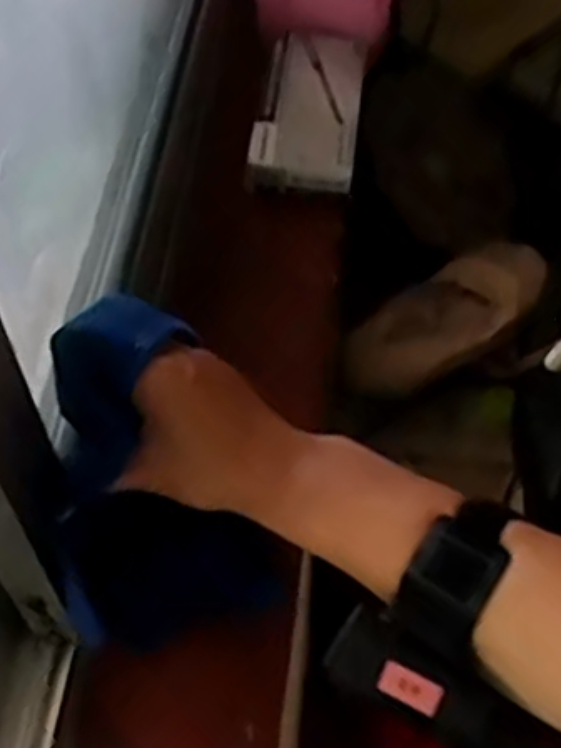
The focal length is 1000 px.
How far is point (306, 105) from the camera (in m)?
0.729
